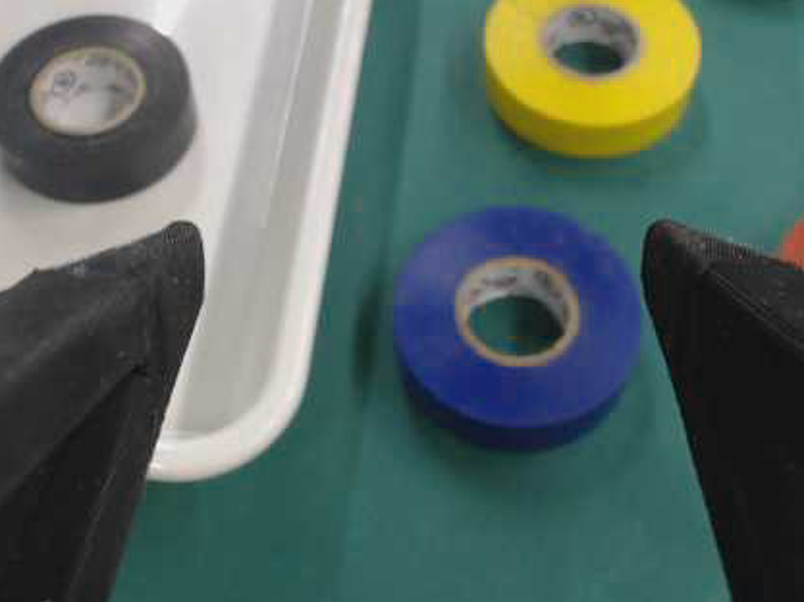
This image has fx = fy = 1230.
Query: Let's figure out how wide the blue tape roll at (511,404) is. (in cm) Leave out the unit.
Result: 7.3
